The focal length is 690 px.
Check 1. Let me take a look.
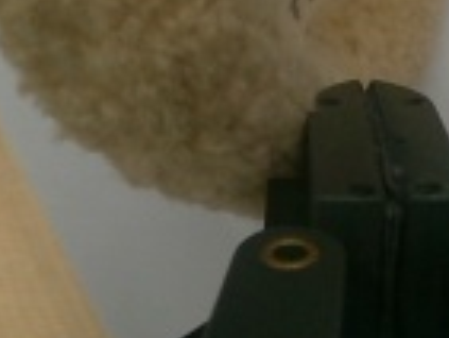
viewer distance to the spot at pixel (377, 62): 16.1 centimetres.
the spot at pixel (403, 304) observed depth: 8.1 centimetres.
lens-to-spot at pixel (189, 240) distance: 15.5 centimetres.
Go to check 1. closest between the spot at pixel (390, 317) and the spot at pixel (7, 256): The spot at pixel (390, 317).
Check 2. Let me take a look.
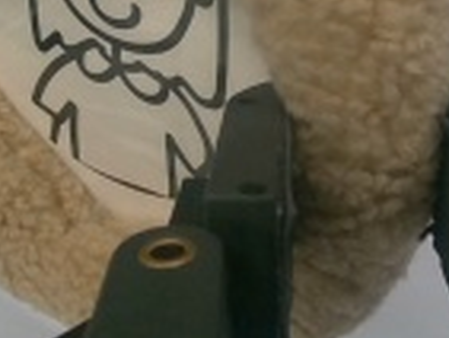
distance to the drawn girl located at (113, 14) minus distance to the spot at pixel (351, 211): 2.1 centimetres.
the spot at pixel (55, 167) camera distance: 13.9 centimetres.
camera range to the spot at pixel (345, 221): 9.5 centimetres.
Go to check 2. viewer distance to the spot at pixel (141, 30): 11.3 centimetres.
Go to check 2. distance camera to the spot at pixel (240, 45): 10.2 centimetres.
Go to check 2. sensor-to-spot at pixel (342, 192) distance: 9.4 centimetres.
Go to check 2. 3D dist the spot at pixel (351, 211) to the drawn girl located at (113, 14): 5.2 centimetres.
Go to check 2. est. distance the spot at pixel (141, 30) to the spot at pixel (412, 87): 4.8 centimetres.
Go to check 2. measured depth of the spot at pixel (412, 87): 8.7 centimetres.
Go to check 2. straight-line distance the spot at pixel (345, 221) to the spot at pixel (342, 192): 0.4 centimetres.
